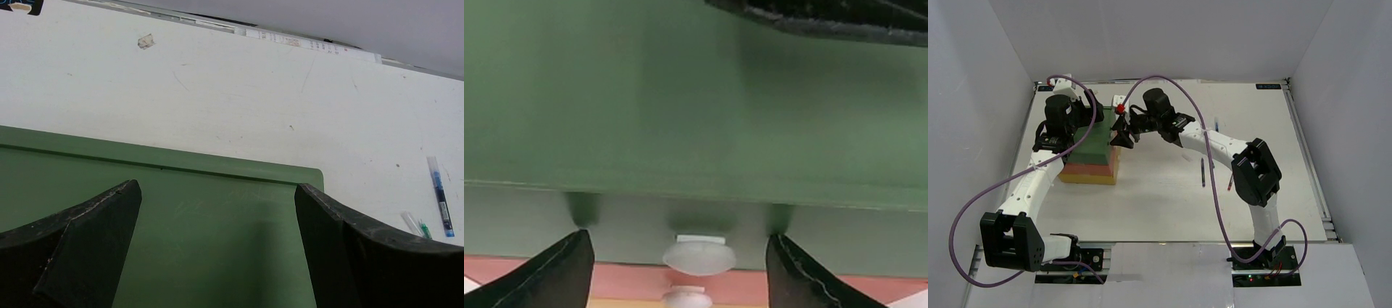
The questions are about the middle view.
1. i need the depth for the top knob seen at (699, 256)
[cm] A rough figure will do. Spell it out.
Fifteen centimetres.
